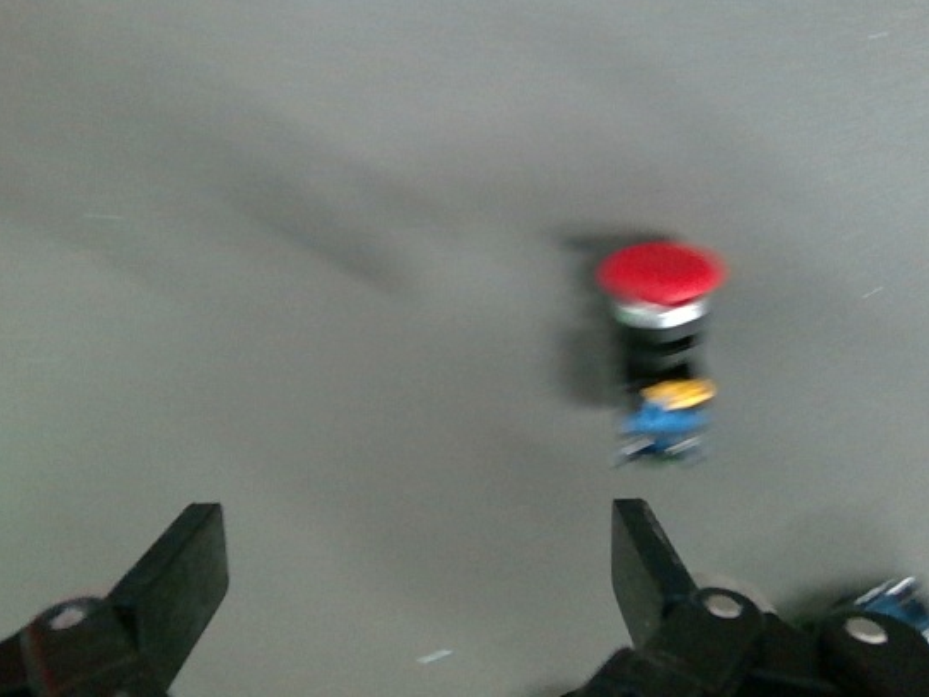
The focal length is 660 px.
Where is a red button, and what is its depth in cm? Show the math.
Position in the image: (668, 274)
Edges: (596, 274), (724, 274)
Size in pixels = 724 − 596 = 128 px
True size ≈ 4.2 cm
Distance = focal length × true size / size in pixels = 660 × 4.2 / 128 = 21.7 cm
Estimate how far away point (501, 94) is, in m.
0.226
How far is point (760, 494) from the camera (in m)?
0.288
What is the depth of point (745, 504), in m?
0.291
